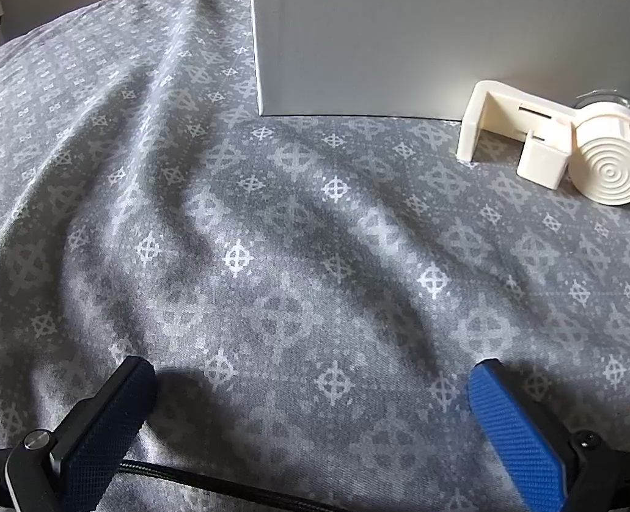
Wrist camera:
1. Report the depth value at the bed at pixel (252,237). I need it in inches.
Roughly 5.7 inches from the viewpoint.
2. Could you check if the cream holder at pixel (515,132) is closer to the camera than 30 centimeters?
Yes
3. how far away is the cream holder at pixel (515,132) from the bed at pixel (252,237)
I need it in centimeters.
Around 14.3 centimeters.
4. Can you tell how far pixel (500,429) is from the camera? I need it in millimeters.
Roughly 89 millimeters.
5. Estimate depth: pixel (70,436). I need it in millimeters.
About 69 millimeters.
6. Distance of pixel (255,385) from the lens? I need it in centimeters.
The camera is 11.7 centimeters from pixel (255,385).
